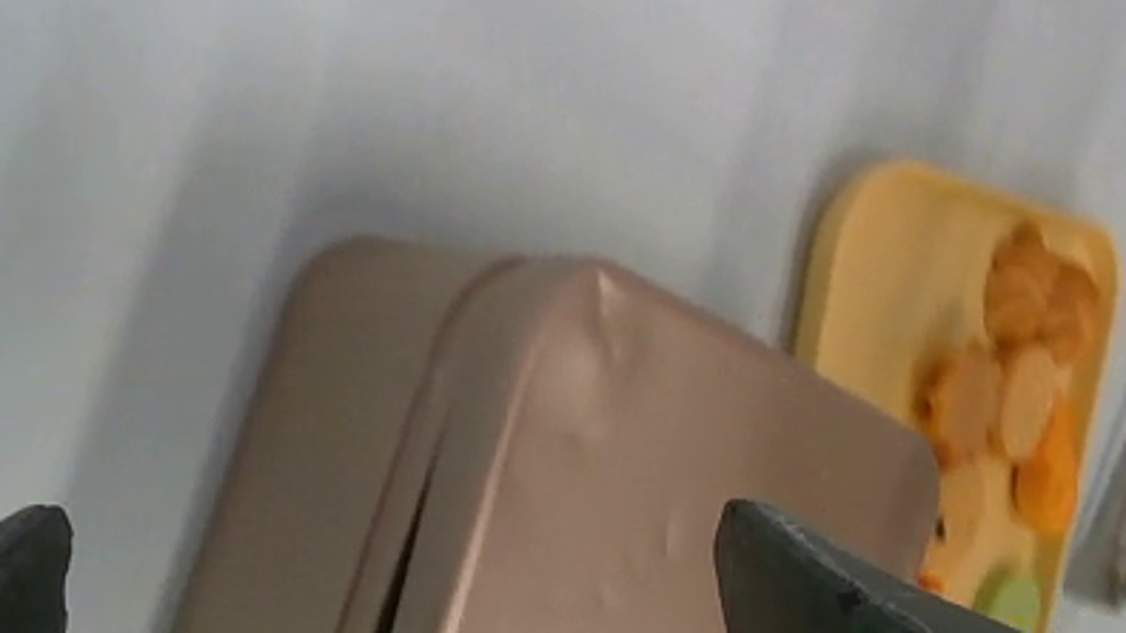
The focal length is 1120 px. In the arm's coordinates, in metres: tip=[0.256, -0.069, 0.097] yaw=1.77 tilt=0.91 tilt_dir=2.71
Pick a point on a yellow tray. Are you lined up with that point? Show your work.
Yellow tray: at (902, 243)
Going straight down, the gripper lands at: (123, 420)
Error right in the picture ≈ 0.275 m
Error up in the picture ≈ 0.024 m
Picture right, in the arm's axes = (cos(yaw), sin(yaw)) = (cos(1.77), sin(1.77)) = (-0.198, 0.980)
Picture up, in the arm's axes = (-sin(yaw), cos(yaw)) = (-0.980, -0.198)
Move = error right × picture right + error up × picture up = 0.275 × (-0.198, 0.980) + 0.024 × (-0.980, -0.198) = (-0.078, 0.265) m
Goal = tip + move = (0.256, -0.069) + (-0.078, 0.265) = (0.178, 0.196) m
Length of the move = √((-0.078)² + 0.265²) = 0.276 m
Lined up (within 0.02 m)? 0.276 ≥ 0.02, so no
